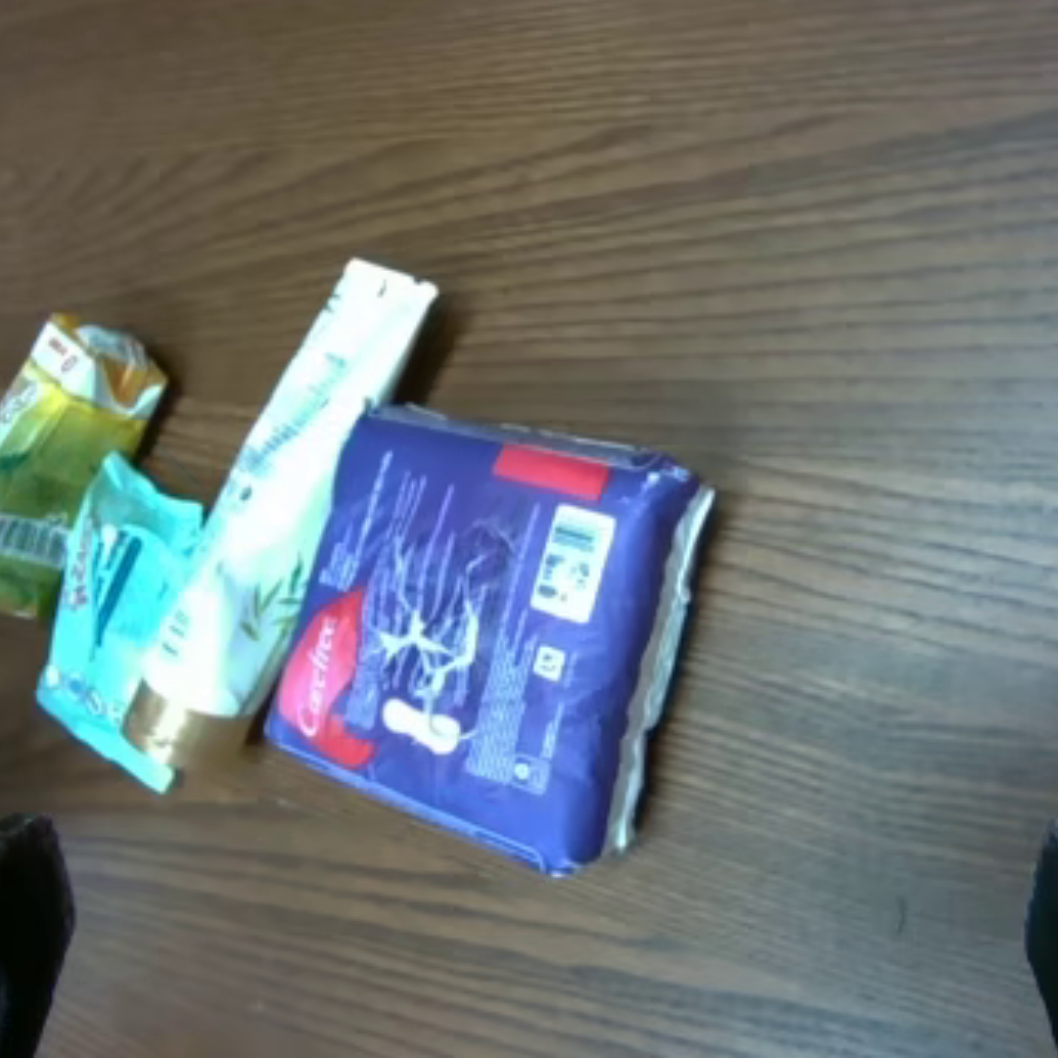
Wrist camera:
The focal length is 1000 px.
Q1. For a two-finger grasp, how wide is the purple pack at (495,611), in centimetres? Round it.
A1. 12 cm.

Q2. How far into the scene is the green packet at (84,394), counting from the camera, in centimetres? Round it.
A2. 43 cm.

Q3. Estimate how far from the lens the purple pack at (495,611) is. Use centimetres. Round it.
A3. 31 cm.

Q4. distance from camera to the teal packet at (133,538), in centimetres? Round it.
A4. 42 cm.

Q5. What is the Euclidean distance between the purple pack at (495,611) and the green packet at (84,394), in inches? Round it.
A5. 9 in.

